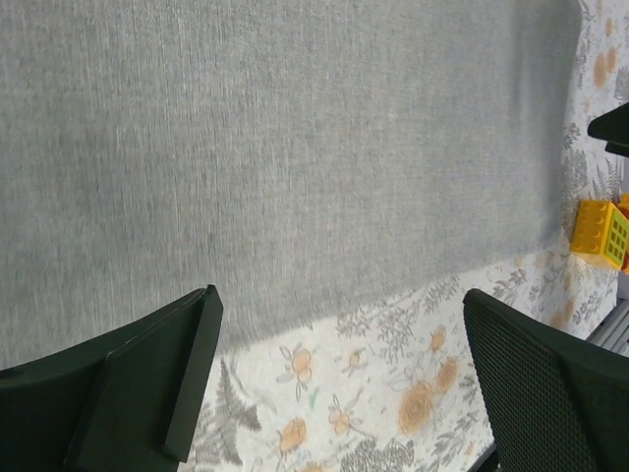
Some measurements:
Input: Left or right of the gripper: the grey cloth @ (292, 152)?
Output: left
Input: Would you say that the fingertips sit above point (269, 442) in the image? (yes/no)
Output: yes
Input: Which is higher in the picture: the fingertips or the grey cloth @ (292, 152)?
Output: the grey cloth @ (292, 152)
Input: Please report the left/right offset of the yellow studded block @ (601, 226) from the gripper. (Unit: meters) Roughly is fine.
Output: 0.29 m to the right
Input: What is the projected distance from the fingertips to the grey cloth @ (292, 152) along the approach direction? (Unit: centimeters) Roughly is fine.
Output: about 9 cm
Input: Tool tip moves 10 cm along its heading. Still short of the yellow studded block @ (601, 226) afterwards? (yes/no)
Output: yes
